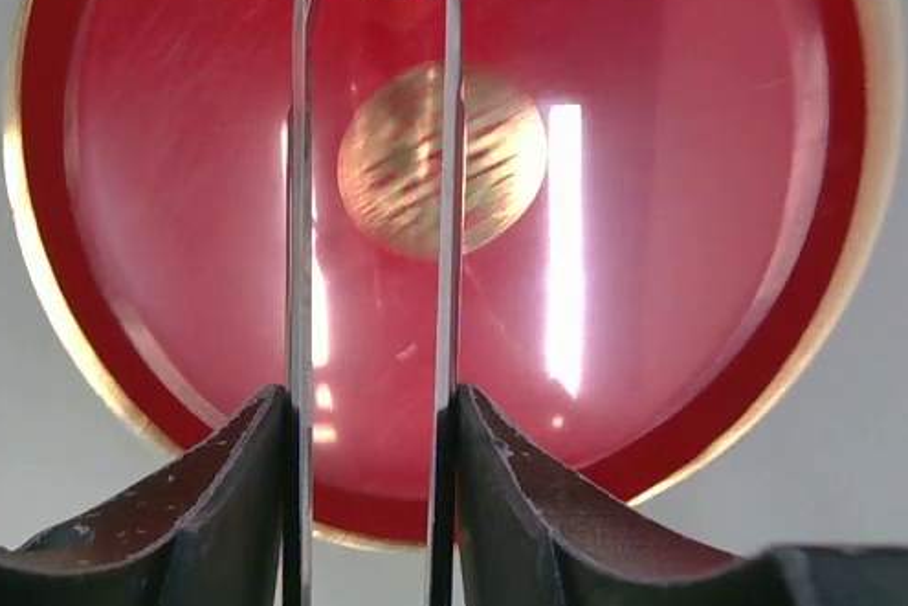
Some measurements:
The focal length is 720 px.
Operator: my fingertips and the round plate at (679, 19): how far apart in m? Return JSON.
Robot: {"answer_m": 0.195}
